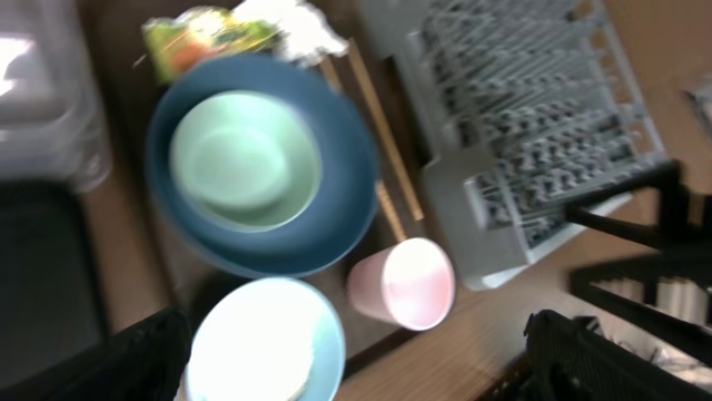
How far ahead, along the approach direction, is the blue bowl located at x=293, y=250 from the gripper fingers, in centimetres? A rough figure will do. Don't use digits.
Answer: twenty-one centimetres
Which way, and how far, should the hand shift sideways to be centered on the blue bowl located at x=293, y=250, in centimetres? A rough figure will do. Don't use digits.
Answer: left by six centimetres
